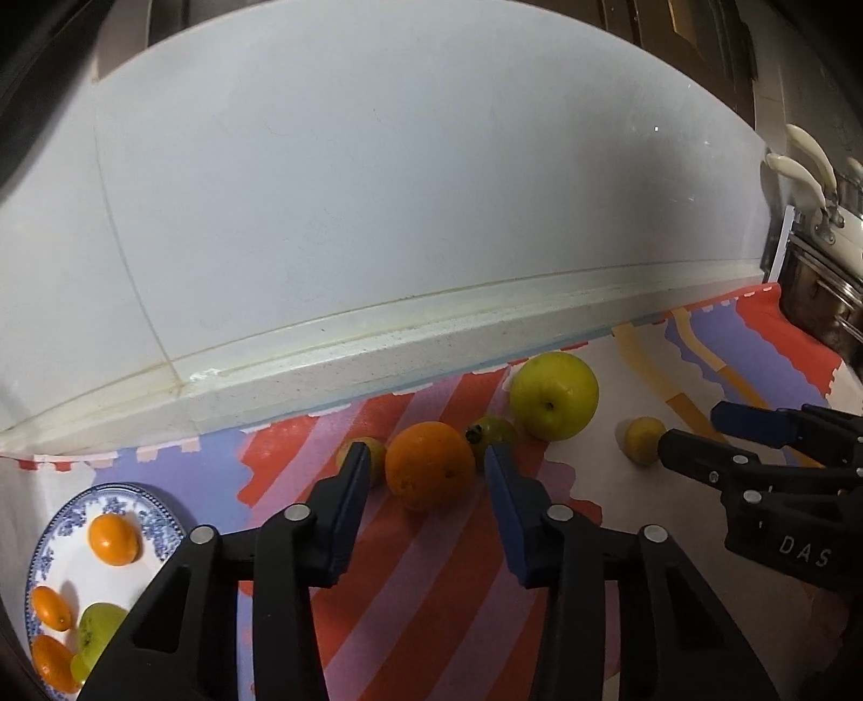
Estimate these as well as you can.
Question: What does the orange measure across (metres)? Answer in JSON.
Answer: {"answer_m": 0.040}

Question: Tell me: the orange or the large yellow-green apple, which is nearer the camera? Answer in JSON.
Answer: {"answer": "orange"}

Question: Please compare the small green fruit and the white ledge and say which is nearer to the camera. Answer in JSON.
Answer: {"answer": "small green fruit"}

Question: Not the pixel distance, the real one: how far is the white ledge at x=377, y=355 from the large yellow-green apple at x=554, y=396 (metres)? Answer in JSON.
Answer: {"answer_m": 0.099}

